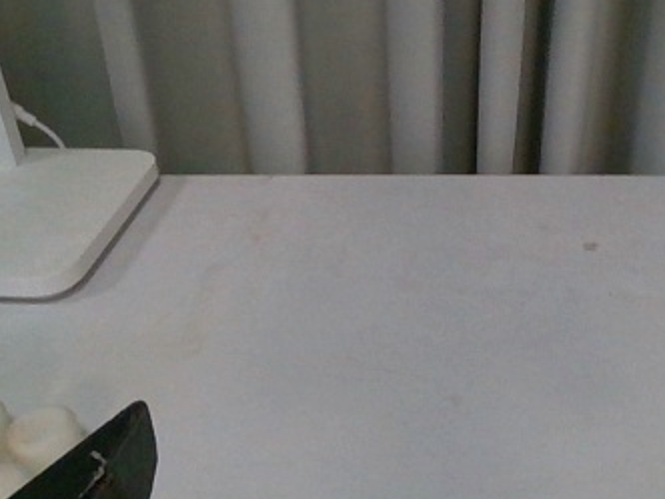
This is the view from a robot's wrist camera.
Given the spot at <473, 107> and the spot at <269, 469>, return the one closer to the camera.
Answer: the spot at <269, 469>
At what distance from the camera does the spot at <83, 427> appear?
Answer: 33.7 cm
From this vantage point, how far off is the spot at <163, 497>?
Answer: 33.1 cm
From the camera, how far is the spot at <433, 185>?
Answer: 56.0 cm
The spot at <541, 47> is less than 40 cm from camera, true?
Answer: no
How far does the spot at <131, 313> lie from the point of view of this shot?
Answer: 44.6 cm
